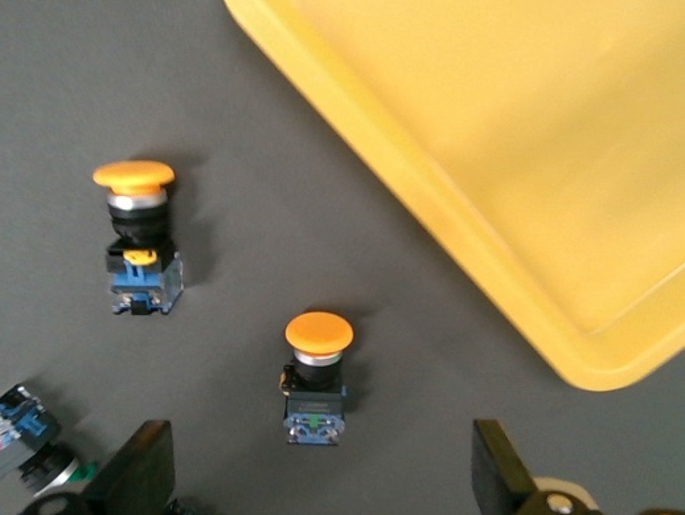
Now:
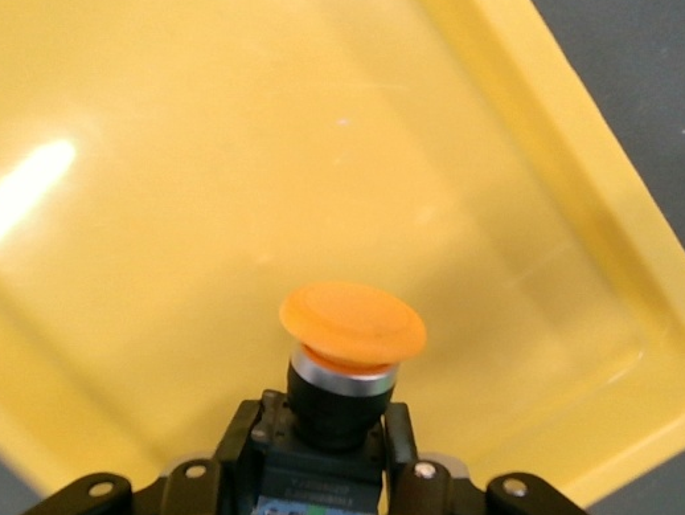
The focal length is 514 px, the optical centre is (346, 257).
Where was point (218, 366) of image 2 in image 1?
[558, 146]
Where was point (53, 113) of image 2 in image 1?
out of view
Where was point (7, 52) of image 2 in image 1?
out of view
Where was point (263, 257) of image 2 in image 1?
[606, 44]
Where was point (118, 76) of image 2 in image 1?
out of view
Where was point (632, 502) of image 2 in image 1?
out of view
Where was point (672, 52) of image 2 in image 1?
out of view
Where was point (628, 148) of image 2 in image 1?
out of view
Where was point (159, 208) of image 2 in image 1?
[527, 8]
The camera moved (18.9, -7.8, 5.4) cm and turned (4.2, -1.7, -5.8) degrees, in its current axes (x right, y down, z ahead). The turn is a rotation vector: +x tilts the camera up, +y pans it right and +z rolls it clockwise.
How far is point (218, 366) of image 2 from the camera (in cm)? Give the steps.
Match in image 1: (558, 146)
Lens distortion: small
Without the rotation = (558, 146) rotated by (-4.2, 1.7, 5.8) degrees = (582, 206)
Parallax in x = 582 − 218 = 364 px
Pixels from centre = 582 − 346 = 236 px
Depth = (focal length × move right − pixels from centre × move ahead) / parallax = (514 × 18.9 − 236 × 5.4) / 364 = (9714.6 − 1274.4) / 364 = 8440.2 / 364 = 23.2 cm
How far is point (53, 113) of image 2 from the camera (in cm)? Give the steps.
Match in image 1: out of view, so can't triangulate
Estimated depth ≈ 20.0 cm
